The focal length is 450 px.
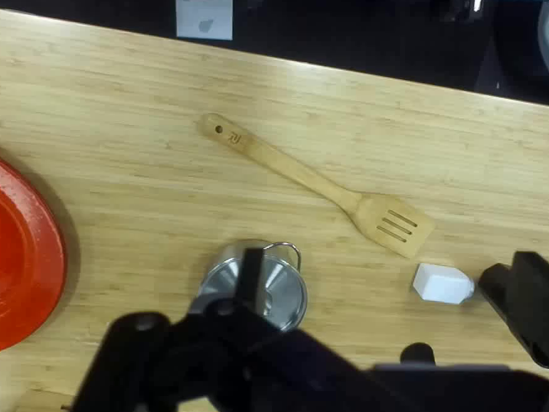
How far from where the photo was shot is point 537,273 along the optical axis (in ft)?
0.45

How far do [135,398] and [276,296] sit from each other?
1.354ft

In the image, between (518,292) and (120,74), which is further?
(120,74)

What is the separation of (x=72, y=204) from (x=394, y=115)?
0.36 metres

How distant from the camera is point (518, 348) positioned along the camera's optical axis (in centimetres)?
64.3

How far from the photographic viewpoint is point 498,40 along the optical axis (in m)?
1.24

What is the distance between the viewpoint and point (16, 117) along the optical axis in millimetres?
461

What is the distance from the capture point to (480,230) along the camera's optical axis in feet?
1.84

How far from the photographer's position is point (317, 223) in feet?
1.75

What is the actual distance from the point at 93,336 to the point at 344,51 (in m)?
0.97

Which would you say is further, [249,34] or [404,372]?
[249,34]

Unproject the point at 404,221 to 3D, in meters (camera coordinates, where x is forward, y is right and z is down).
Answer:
(0.539, 0.158, 0.019)

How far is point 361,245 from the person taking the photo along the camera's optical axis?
1.808 ft

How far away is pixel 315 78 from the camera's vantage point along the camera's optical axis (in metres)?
0.47

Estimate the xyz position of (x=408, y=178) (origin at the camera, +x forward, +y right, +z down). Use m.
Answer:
(0.524, 0.158, -0.032)

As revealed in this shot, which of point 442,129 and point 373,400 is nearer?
point 373,400

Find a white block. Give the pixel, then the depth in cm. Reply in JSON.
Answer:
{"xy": [442, 284], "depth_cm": 54.3}

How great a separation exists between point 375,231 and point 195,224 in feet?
0.69
